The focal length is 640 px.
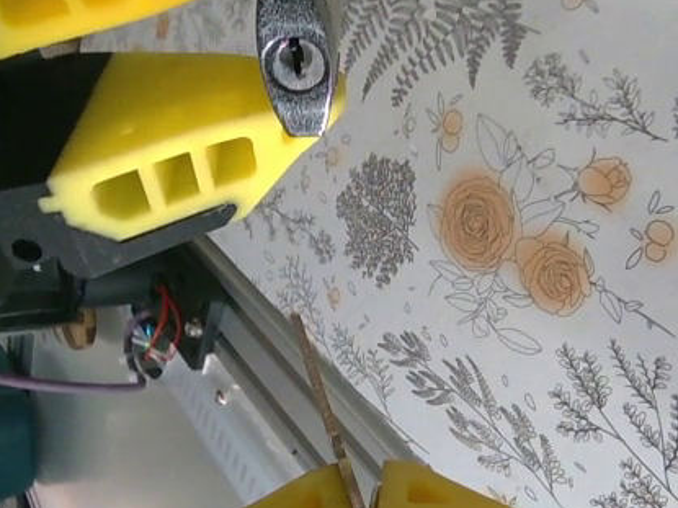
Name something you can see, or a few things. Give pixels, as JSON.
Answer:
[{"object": "thin key", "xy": [322, 394]}]

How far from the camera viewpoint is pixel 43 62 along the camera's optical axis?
161mm

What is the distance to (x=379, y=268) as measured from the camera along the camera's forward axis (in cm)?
30.7

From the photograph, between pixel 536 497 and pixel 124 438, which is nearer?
pixel 536 497

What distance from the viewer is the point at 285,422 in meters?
0.381

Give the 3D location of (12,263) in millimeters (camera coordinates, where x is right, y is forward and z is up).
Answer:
(-68, 134, -2)

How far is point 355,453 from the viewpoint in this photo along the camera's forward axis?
1.085 feet

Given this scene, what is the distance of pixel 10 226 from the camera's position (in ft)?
0.421

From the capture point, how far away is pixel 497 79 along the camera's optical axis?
24.7cm

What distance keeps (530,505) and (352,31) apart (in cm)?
22.8

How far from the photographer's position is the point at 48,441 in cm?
78.9

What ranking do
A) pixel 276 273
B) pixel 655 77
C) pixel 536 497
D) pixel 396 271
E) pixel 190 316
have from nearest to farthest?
pixel 655 77 → pixel 536 497 → pixel 396 271 → pixel 276 273 → pixel 190 316

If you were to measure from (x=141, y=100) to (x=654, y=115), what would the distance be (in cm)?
15.7

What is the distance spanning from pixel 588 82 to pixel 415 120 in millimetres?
83

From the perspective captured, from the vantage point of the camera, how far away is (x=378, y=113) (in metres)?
0.301

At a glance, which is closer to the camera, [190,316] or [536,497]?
[536,497]

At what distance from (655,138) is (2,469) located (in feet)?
2.713

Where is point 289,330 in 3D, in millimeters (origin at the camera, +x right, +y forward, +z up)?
(-28, 371, -44)
